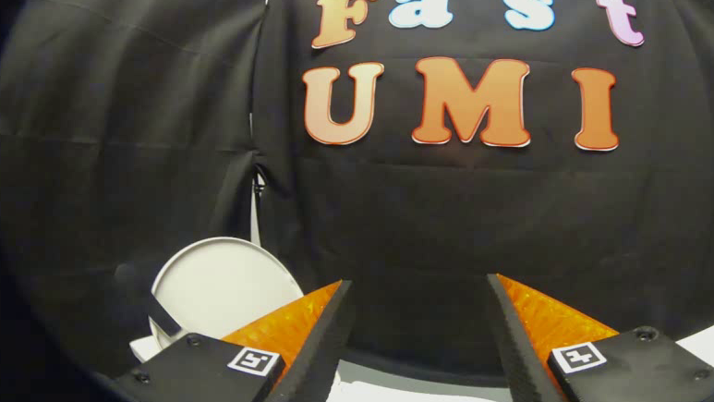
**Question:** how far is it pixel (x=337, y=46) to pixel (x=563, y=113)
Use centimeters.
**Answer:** 89.5

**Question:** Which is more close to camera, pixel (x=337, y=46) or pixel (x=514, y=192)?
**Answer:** pixel (x=514, y=192)

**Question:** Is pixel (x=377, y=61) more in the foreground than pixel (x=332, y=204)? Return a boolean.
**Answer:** True

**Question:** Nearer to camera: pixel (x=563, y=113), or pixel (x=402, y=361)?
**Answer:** pixel (x=563, y=113)

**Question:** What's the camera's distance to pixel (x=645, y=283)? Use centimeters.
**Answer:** 66.1

